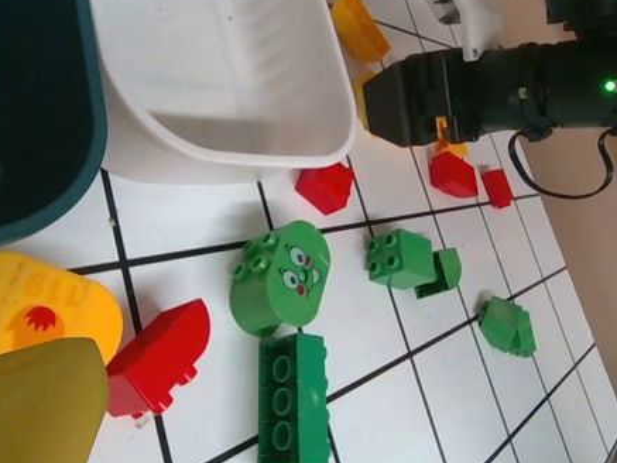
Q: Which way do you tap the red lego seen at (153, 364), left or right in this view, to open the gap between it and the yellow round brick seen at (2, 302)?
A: right
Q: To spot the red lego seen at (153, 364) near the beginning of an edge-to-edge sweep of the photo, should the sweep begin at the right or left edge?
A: left
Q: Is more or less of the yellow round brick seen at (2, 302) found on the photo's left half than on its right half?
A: more
